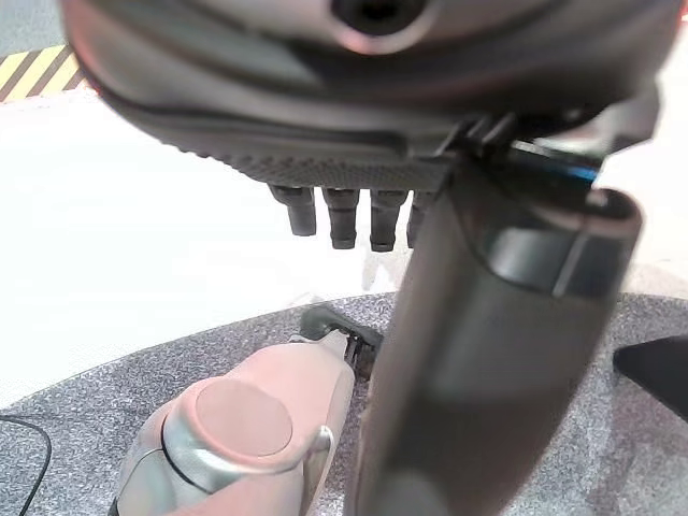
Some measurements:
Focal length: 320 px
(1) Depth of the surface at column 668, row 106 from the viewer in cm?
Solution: 58.5 cm, roughly.
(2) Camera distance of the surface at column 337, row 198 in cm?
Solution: Depth: 18.2 cm.
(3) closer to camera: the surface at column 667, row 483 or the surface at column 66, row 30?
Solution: The surface at column 66, row 30 is nearer.
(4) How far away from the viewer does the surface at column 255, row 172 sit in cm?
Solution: That's 7.5 cm.
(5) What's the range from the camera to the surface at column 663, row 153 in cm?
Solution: About 58.0 cm from the camera.
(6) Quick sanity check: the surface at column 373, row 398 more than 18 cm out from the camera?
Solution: no
